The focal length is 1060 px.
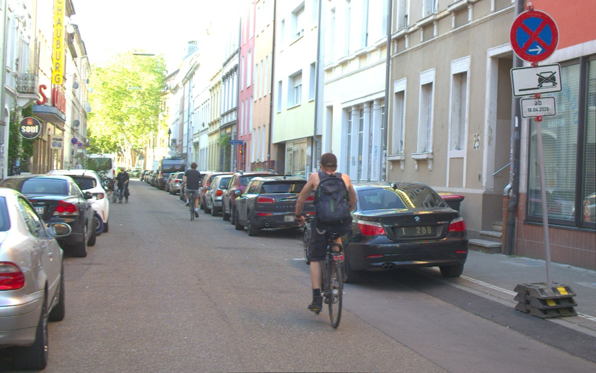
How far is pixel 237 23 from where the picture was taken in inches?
2965

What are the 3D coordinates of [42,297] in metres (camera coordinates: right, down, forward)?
(-1.79, 0.81, 7.51)

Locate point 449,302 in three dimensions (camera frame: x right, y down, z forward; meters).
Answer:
(2.04, 1.59, 14.18)

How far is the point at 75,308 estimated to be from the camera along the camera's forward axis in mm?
11991

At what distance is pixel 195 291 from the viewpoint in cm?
1365

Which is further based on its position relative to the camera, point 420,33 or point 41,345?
point 420,33

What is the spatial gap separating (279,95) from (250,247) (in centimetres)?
2956

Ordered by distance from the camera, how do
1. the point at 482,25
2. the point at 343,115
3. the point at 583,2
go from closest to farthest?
the point at 583,2, the point at 482,25, the point at 343,115

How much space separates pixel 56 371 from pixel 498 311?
249 inches

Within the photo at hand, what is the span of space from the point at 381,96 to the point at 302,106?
14.7 meters

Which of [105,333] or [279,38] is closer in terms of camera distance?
[105,333]

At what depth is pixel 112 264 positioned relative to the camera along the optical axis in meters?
17.3

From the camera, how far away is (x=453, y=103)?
2408cm

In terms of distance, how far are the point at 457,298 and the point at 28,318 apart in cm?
816

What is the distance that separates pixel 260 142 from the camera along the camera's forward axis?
5723 centimetres

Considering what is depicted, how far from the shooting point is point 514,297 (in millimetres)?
13939

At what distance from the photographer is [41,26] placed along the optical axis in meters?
54.7

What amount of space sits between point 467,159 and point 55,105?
119 feet

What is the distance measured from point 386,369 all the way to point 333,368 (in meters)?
0.45

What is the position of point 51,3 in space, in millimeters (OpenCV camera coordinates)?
(-13474, -9780, 58579)

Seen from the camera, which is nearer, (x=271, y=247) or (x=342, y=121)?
(x=271, y=247)

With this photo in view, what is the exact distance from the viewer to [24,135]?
45655 mm

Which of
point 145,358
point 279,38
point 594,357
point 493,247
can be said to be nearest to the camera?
point 145,358
